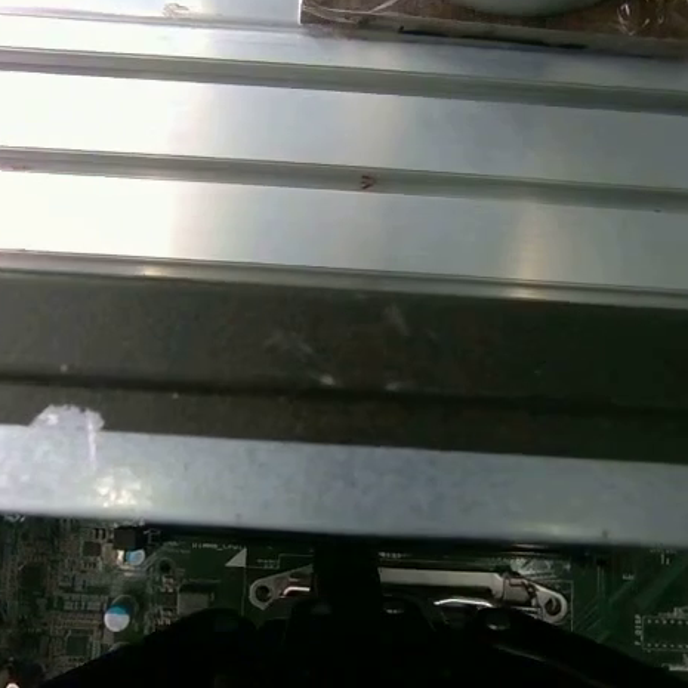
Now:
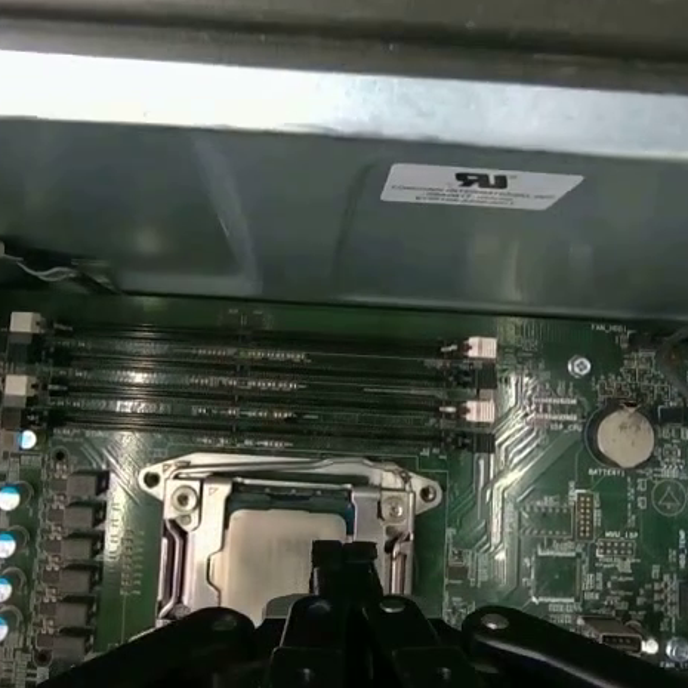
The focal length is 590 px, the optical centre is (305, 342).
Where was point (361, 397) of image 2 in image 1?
hidden
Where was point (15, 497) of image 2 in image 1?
[123, 618]
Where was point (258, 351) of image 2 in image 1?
hidden
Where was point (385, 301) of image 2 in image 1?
hidden
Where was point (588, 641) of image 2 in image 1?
on the gripper
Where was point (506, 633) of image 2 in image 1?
on the gripper
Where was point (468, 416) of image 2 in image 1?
hidden
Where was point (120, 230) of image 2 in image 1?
hidden
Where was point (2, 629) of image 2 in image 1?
out of view
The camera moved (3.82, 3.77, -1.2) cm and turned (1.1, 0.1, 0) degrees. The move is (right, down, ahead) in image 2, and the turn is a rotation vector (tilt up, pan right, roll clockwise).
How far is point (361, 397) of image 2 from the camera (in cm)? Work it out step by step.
In image 1: hidden, so can't triangulate
Depth ≈ 20.1 cm
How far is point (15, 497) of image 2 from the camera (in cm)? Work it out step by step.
In image 1: (123, 618)
Lens distortion: small
Corrected for the turn = (123, 618) rotated by (-1.1, -0.1, 0) degrees = (120, 632)
Disparity in y = 632 − 497 = 135 px
Pixels from centre = 632 − 342 = 290 px
Depth = (focal length × move down − pixels from centre × move ahead) / disparity = (590 × 3.77 − 290 × (-1.2)) / 135 = (2224.3 − (-348)) / 135 = 2572.3 / 135 = 19.1 cm
